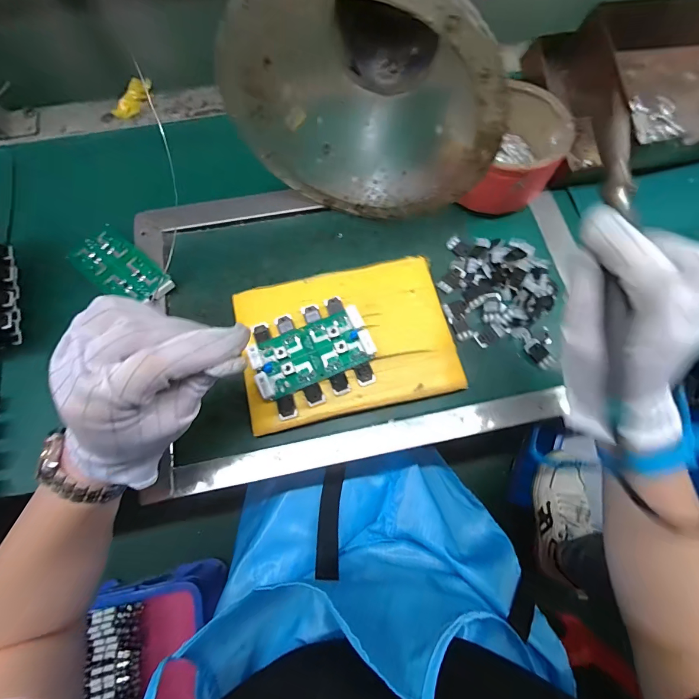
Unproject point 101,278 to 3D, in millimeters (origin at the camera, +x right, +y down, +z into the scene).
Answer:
(-245, -70, 346)

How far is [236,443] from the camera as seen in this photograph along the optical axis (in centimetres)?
31.8

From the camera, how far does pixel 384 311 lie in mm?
337

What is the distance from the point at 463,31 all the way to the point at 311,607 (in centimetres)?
45.3

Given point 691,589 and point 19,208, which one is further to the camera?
point 19,208

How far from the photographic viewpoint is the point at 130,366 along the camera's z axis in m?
0.183

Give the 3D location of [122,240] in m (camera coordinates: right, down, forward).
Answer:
(-0.235, -0.113, 0.363)

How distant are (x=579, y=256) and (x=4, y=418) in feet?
1.600

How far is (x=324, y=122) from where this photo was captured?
34.5cm

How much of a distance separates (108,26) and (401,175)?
65.4 centimetres

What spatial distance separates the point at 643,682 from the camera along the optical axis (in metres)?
0.266

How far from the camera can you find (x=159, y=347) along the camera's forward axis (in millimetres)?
189

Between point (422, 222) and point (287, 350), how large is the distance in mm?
209

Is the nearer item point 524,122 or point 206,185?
point 524,122

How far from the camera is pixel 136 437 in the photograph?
203 mm

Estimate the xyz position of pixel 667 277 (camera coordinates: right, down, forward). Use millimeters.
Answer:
(177, -40, 195)

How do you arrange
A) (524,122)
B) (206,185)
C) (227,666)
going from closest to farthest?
(227,666)
(524,122)
(206,185)

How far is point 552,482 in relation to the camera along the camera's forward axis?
77.3 centimetres

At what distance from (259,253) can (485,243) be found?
0.781 ft

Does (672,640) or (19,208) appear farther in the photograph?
(19,208)

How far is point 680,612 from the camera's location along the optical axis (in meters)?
0.247

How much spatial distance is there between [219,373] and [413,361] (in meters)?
0.185

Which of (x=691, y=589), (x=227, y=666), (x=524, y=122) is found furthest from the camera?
(x=524, y=122)
